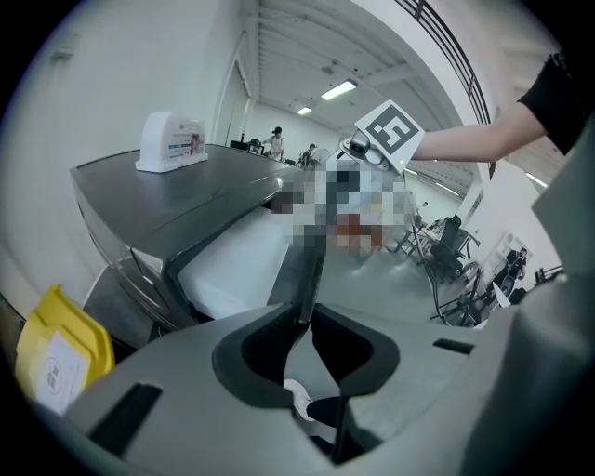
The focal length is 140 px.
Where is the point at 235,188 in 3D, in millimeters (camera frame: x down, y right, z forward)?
(-69, -93, 187)

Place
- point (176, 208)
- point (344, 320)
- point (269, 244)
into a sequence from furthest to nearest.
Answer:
point (269, 244)
point (176, 208)
point (344, 320)

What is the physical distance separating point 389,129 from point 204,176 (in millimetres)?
281

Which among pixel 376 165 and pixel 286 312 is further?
pixel 376 165

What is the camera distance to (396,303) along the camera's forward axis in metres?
1.353

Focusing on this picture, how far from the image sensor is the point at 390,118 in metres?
0.131

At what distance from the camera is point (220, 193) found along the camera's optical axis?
0.526ft

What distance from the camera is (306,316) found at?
0.307 ft

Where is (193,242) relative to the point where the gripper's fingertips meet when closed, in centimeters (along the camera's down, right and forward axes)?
(-4.8, -8.6, -2.0)

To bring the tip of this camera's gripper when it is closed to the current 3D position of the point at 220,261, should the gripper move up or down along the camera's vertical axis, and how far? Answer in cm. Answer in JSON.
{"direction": "up", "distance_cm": 2.8}

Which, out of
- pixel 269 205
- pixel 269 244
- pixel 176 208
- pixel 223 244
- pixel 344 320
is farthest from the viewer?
pixel 269 205

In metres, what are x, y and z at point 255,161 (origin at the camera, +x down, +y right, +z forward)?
(-0.242, -0.145, 0.414)

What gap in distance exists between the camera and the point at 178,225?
9.4 centimetres

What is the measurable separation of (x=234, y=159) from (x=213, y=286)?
38.5 cm

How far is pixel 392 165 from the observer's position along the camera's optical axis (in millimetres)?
155

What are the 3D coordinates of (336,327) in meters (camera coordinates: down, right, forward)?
(0.054, 0.021, 0.072)

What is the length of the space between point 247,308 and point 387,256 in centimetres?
268.7

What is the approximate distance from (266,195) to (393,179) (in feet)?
0.636

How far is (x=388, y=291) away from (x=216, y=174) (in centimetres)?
194.4

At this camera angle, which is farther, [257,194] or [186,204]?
[257,194]

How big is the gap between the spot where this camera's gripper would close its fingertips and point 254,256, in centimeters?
7.5

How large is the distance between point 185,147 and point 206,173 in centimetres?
7.9

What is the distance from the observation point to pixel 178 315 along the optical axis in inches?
3.56

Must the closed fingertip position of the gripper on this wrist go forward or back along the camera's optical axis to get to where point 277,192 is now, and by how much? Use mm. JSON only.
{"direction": "forward", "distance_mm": 116}

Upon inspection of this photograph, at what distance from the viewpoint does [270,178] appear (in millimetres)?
277

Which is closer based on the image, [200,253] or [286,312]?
[286,312]

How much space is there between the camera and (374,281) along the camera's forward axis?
1.582 m
